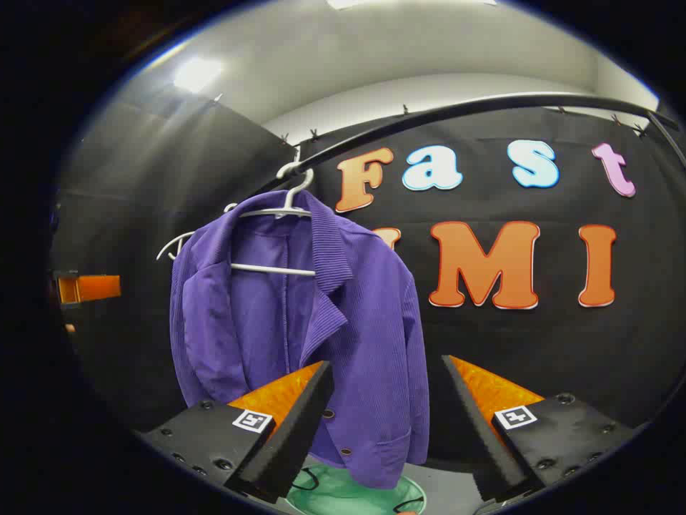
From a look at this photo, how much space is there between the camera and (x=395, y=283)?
32.6 cm

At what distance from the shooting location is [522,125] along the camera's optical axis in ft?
2.022

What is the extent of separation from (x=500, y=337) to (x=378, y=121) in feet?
4.249

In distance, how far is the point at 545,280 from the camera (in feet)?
1.705

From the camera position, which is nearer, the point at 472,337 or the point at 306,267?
the point at 306,267

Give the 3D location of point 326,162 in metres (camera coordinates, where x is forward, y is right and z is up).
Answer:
(1.137, -0.108, 0.575)

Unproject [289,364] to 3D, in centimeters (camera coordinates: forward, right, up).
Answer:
(32.4, -9.4, -19.1)

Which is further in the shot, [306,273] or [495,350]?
[495,350]

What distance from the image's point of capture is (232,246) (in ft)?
1.120

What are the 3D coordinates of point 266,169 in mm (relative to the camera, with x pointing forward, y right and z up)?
(1072, -419, 512)

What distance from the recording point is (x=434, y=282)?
74.1cm

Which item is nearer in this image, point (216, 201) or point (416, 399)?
point (416, 399)

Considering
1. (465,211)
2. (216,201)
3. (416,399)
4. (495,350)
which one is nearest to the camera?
(416,399)

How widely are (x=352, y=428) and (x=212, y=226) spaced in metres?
0.421

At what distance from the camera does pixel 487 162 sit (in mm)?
700

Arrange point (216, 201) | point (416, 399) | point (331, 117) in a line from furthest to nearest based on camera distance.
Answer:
point (331, 117)
point (216, 201)
point (416, 399)

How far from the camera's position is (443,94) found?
1.008 m

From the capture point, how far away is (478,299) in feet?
2.121

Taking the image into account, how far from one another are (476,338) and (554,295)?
324 millimetres

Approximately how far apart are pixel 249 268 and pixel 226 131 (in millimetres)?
1082

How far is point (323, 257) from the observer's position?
31.5 centimetres

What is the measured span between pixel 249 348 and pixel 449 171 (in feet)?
3.027

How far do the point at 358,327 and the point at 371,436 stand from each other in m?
0.217
